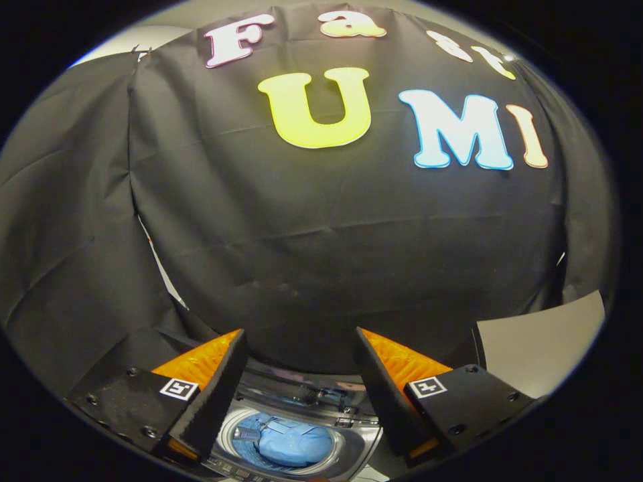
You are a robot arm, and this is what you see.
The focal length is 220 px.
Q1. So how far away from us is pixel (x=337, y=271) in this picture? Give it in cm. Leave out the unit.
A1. 72.3

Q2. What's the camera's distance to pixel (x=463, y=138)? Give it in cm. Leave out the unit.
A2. 50.4

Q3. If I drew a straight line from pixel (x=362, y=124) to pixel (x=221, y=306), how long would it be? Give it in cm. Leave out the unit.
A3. 86.8

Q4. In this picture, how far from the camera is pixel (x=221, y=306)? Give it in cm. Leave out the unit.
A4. 73.6

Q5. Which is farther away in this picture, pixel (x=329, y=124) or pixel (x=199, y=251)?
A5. pixel (x=199, y=251)

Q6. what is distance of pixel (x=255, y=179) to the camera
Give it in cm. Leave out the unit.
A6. 61.0

